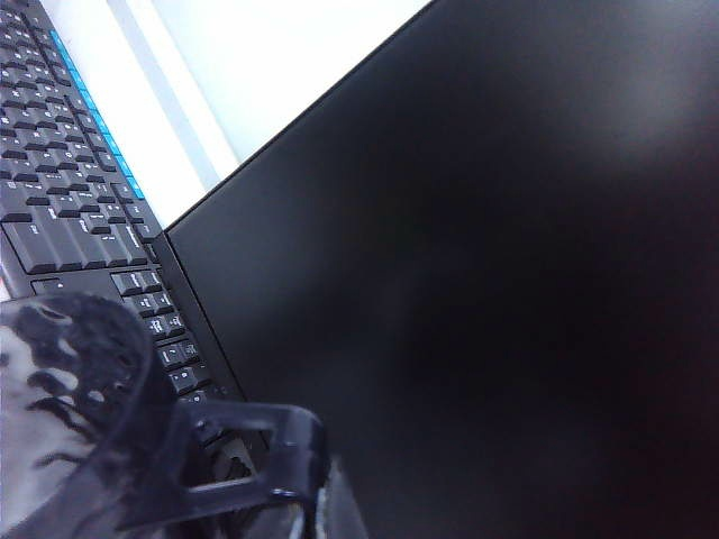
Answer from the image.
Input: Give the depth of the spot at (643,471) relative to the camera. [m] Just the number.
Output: 0.212
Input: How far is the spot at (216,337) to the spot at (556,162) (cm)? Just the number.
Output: 21.6
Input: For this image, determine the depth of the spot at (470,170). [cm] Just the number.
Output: 24.0
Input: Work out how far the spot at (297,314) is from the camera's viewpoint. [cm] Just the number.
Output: 28.4
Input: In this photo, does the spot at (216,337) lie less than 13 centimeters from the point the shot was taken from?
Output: No
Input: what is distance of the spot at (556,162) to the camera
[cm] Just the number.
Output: 22.4
